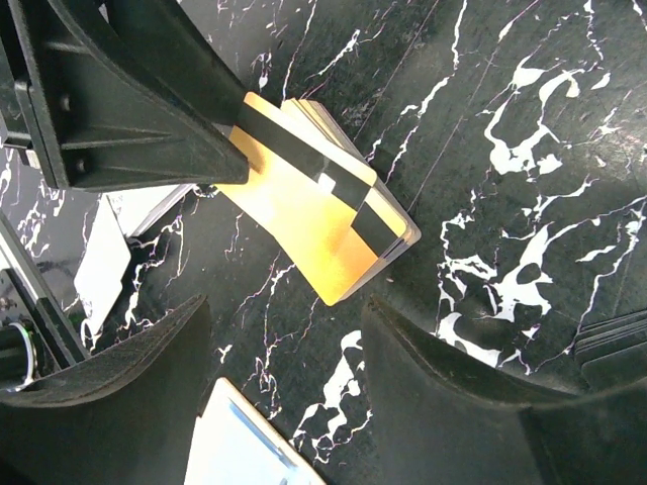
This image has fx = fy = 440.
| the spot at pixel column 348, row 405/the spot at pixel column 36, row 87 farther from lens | the spot at pixel column 348, row 405 |
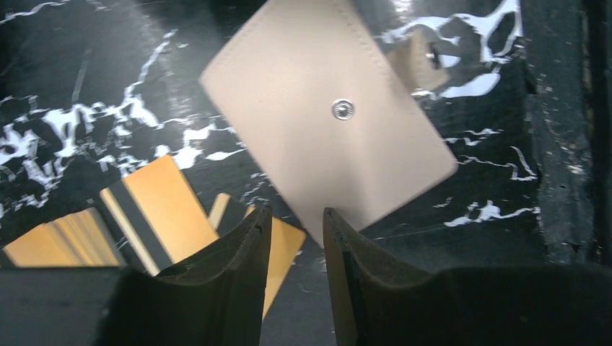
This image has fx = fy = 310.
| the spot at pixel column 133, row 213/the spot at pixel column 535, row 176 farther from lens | the spot at pixel column 133, row 213 |
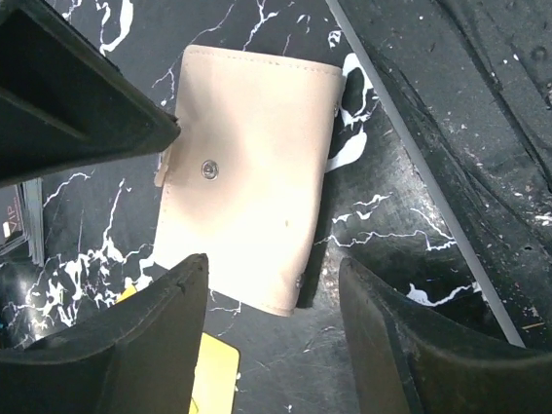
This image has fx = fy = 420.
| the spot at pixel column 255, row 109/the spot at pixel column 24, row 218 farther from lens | the spot at pixel column 24, row 218 |
